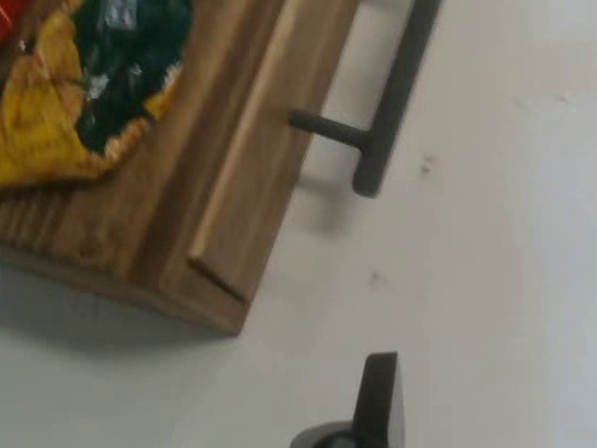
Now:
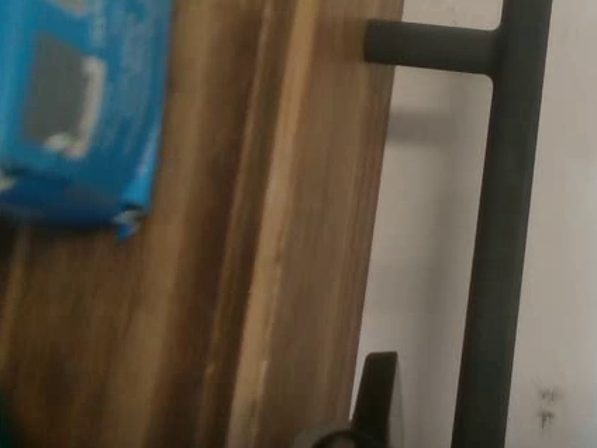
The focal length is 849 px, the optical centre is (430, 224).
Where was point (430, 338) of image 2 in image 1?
[362, 114]
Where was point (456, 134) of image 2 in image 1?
[402, 6]
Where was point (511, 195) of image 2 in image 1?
[426, 6]
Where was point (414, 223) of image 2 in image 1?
[366, 49]
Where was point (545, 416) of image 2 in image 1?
[421, 166]
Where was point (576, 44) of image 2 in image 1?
out of view
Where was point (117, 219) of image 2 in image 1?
out of view
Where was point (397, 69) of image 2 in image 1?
out of view
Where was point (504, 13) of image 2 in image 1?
out of view
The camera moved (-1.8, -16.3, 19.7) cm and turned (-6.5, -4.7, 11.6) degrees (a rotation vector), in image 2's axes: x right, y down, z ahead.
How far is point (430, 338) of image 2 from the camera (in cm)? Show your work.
Same point in image 1: (362, 114)
Lens distortion: small
Corrected for the turn = (362, 114) rotated by (6.5, 4.7, -11.6) degrees = (400, 25)
Shift in y = 25 - 338 = -313 px
Pixels from centre = 25 - 224 = -199 px
Depth = (focal length * move down - pixels from centre * move ahead) / shift = (849 * (-16.3) - (-199) * 19.7) / (-313) = (-13838.7 - (-3920.3)) / (-313) = -9918.4 / (-313) = 31.7 cm
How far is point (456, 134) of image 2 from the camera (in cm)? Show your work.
Same point in image 1: (402, 6)
Lens distortion: small
Corrected for the turn = (402, 6) rotated by (6.5, 4.7, -11.6) degrees = (417, -96)
Shift in y = -96 - 134 = -230 px
Pixels from centre = -96 - 224 = -320 px
Depth = (focal length * move down - pixels from centre * move ahead) / shift = (849 * (-16.3) - (-320) * 19.7) / (-230) = (-13838.7 - (-6304)) / (-230) = -7534.7 / (-230) = 32.8 cm
